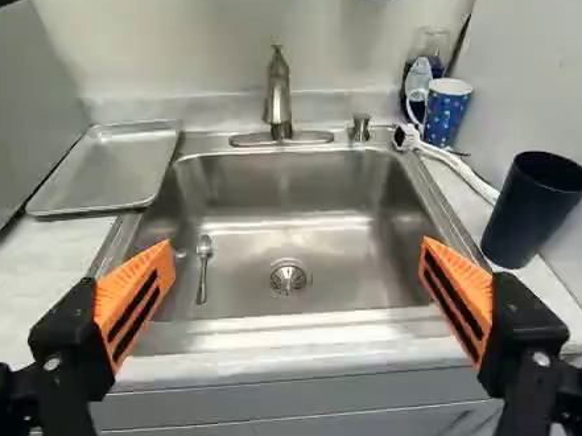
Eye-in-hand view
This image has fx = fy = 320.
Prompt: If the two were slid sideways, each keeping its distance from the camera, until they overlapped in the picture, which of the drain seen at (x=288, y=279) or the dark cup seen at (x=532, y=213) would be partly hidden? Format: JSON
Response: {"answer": "the drain"}

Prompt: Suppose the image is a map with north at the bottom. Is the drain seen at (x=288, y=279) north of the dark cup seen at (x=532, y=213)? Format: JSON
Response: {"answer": "yes"}

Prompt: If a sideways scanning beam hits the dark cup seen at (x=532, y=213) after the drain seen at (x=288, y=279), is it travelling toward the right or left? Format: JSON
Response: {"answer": "right"}

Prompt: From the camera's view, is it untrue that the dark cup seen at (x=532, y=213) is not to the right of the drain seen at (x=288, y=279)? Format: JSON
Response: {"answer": "yes"}

